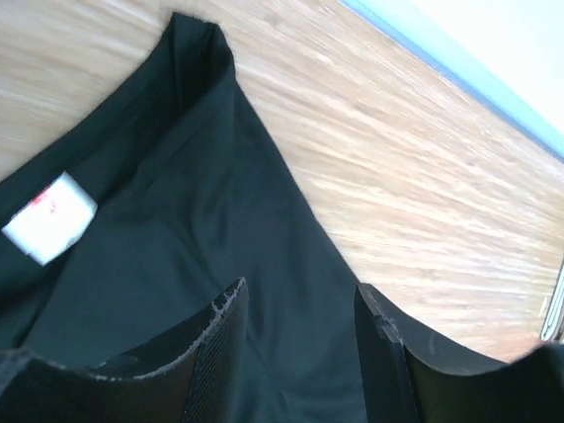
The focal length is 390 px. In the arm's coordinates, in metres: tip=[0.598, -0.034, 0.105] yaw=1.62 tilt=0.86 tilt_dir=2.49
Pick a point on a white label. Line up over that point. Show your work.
White label: pixel (52, 221)
Spot straight below the gripper: (206, 237)
Gap right in the picture ~ -0.071 m
Gap up in the picture ~ 0.018 m
Picture right, in the arm's axes = (cos(yaw), sin(yaw)) = (cos(1.62), sin(1.62)) = (-0.049, 0.999)
Picture up, in the arm's axes = (-sin(yaw), cos(yaw)) = (-0.999, -0.049)
Move = gap right * picture right + gap up * picture up = -0.071 * (-0.049, 0.999) + 0.018 * (-0.999, -0.049) = (-0.015, -0.072) m
Goal = tip + move = (0.598, -0.034) + (-0.015, -0.072) = (0.583, -0.106) m
Distance to move = sqrt((-0.015)**2 + (-0.072)**2) = 0.074 m
Lined up already (within 0.02 m)? 0.074 >= 0.02, so no
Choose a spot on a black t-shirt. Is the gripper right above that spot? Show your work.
Black t-shirt: pixel (202, 207)
Spot straight below the gripper: (206, 237)
Gap right in the picture ~ -0.001 m
Gap up in the picture ~ 0.017 m
Picture right, in the arm's axes = (cos(yaw), sin(yaw)) = (cos(1.62), sin(1.62)) = (-0.049, 0.999)
Picture up, in the arm's axes = (-sin(yaw), cos(yaw)) = (-0.999, -0.049)
Move = gap right * picture right + gap up * picture up = -0.001 * (-0.049, 0.999) + 0.017 * (-0.999, -0.049) = (-0.017, -0.002) m
Goal = tip + move = (0.598, -0.034) + (-0.017, -0.002) = (0.581, -0.036) m
Distance to move = sqrt((-0.017)**2 + (-0.002)**2) = 0.017 m
Lined up (within 0.02 m)? 0.017 < 0.02, so yes
